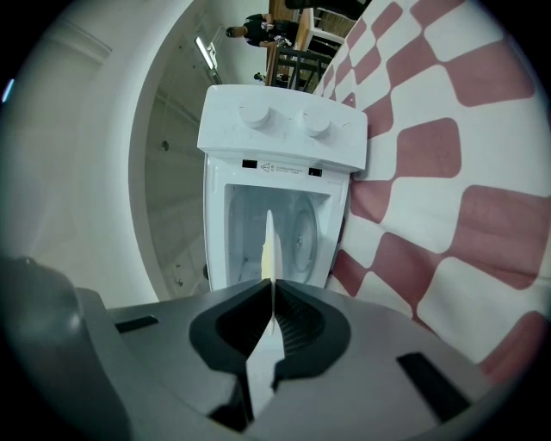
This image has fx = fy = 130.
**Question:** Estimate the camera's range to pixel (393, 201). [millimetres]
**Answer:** 134 mm

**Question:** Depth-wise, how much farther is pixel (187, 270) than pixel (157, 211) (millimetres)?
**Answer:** 1011 mm

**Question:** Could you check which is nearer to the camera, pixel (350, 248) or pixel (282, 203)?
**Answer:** Pixel (350, 248)

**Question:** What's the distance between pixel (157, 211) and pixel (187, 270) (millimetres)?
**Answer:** 1959 mm

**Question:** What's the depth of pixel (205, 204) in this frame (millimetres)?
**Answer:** 192 mm

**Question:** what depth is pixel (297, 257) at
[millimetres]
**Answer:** 363 mm

